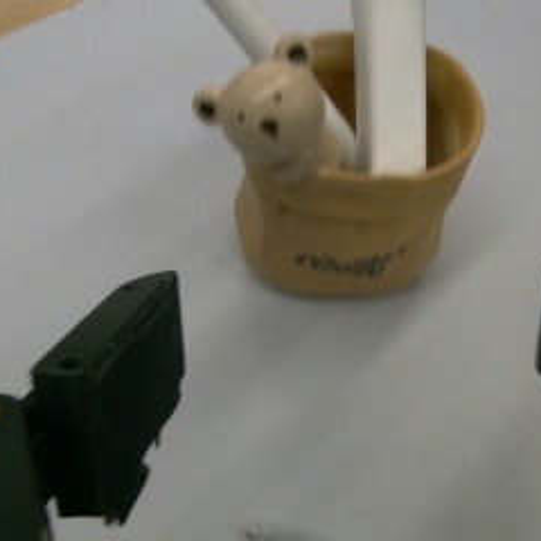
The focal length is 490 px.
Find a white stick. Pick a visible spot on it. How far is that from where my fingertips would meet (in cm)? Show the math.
Where the fingertips would meet: pixel (350, 303), depth ~ 11.4 cm
White stick: pixel (393, 84), depth ~ 14.8 cm
Ahead = object depth - fingertip depth = 14.8 - 11.4 = 3.4 cm
Right of the fingertips ~ 1.6 cm
Down from the fingertips ~ -6.4 cm
Straight-line distance = sqrt(ahead**2 + right**2 + down**2) = sqrt(3.4**2 + 1.6**2 + (-6.4)**2) = 7.4 cm
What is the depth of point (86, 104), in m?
0.261
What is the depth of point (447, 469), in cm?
17.4
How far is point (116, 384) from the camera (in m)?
0.069
